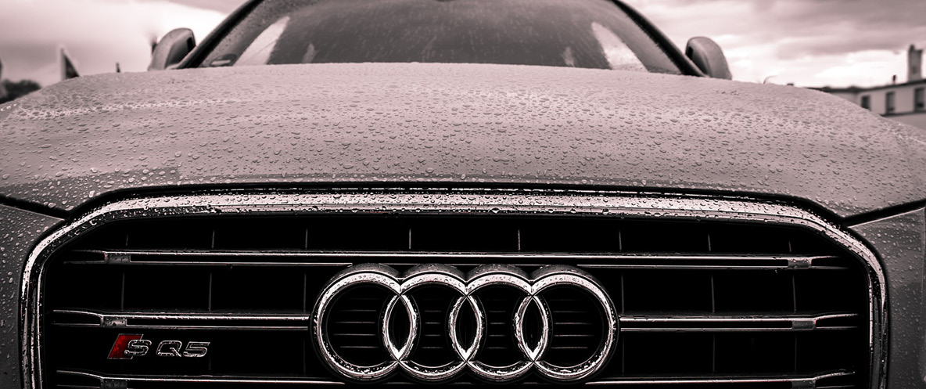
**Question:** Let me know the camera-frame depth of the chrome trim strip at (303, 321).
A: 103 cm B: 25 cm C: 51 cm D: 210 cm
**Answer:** A

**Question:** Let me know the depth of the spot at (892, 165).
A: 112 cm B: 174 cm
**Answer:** A

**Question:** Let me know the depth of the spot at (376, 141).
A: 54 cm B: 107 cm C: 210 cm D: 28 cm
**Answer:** B

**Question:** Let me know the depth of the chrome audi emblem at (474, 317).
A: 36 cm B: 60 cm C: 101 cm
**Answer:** C

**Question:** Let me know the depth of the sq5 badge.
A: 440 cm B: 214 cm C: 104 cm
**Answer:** C

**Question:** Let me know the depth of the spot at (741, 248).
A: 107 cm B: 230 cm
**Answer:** A

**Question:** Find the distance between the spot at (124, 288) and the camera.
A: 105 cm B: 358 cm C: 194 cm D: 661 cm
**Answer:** A

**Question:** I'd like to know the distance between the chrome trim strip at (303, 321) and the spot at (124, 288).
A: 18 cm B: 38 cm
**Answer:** A

